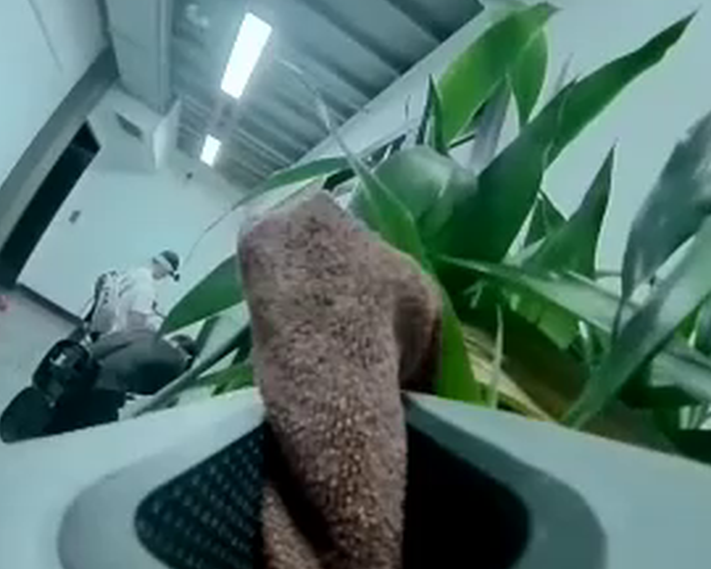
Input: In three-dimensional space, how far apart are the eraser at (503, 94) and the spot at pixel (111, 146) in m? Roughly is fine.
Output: No eraser in this image.
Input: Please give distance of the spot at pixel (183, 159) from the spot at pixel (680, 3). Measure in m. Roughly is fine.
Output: 4.7
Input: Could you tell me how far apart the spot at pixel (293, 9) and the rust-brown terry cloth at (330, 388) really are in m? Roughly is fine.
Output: 2.8
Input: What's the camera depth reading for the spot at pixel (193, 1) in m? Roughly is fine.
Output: 2.4
